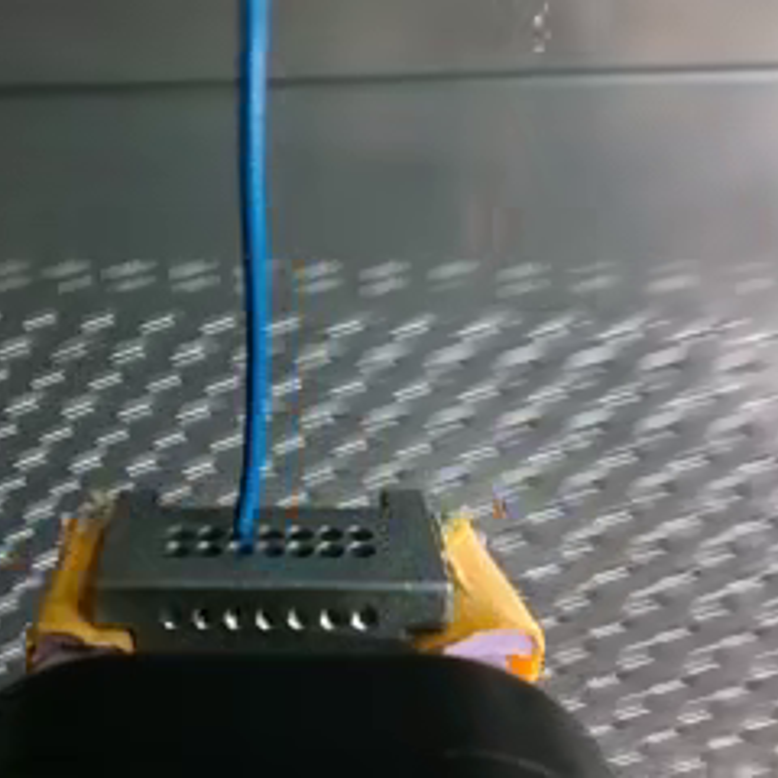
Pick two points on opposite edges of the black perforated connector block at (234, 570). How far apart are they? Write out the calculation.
Physical span: about 4.1 cm
Endpoints: (95, 570), (445, 570)
Span in the image = 445 - 95 = 350 px
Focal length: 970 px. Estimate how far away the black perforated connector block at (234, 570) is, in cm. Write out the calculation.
Distance = focal length * physical span / span in the image = 970 * 4.1 / 350 = 11.4 cm
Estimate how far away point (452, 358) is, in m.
0.29
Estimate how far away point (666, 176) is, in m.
0.27
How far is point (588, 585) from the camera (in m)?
0.31
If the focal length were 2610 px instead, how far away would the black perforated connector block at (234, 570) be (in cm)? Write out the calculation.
Distance = focal length * physical span / span in the image = 2610 * 4.1 / 350 = 30.6 cm
